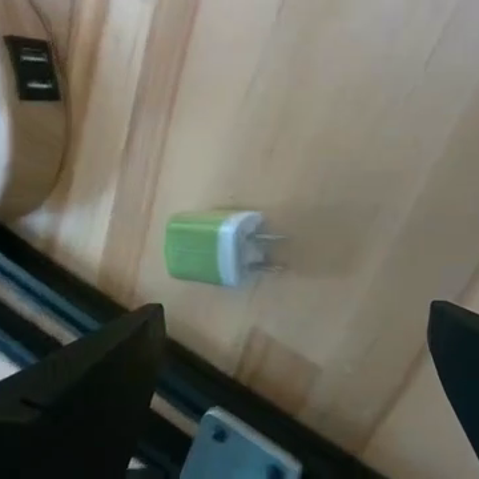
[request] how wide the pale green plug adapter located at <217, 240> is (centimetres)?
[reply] That'd be about 3.0 centimetres.
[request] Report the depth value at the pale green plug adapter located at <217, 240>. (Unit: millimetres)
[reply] 166 millimetres or so.
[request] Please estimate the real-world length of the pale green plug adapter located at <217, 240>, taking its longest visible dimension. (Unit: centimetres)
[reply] close to 4.2 centimetres
